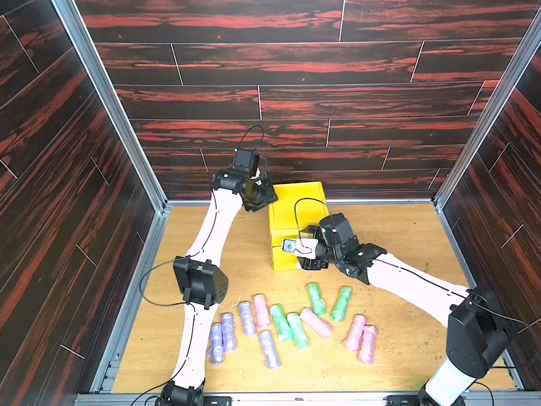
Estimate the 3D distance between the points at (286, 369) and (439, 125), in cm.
91.5
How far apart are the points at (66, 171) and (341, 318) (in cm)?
85.4
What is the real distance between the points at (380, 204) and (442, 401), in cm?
76.0
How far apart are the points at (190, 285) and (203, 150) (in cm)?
58.9
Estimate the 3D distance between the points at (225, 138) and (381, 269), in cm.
71.1
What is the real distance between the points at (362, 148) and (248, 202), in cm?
50.0
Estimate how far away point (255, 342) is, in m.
0.869
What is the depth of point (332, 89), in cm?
87.7
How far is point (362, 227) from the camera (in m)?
1.155
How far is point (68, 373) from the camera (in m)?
0.746
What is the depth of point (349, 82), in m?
0.862
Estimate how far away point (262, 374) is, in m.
0.820
